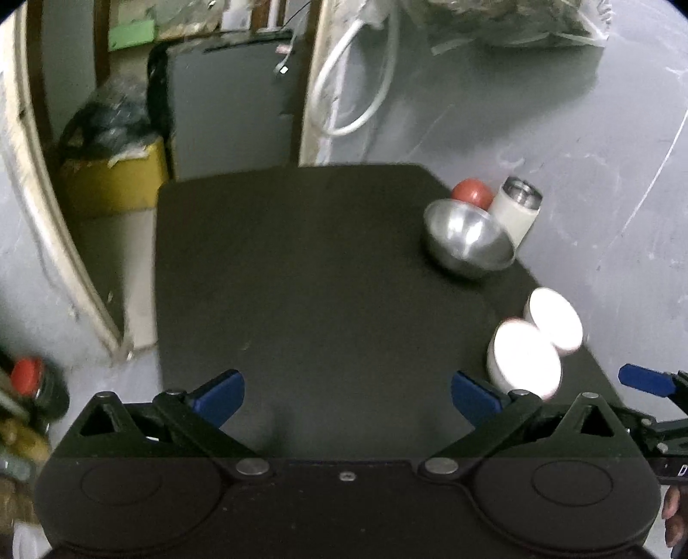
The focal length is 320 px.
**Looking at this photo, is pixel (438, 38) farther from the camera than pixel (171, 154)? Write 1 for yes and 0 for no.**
0

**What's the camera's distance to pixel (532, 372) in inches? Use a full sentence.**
The depth at pixel (532, 372) is 10.5 in.

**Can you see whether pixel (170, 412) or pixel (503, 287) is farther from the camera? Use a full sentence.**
Of the pair pixel (170, 412) and pixel (503, 287), the one farther out is pixel (503, 287).

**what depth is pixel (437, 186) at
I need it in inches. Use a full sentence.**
From the viewpoint of this photo, pixel (437, 186) is 21.6 in away.

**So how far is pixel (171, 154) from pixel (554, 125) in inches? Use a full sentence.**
A straight line from pixel (171, 154) to pixel (554, 125) would be 65.2 in long.

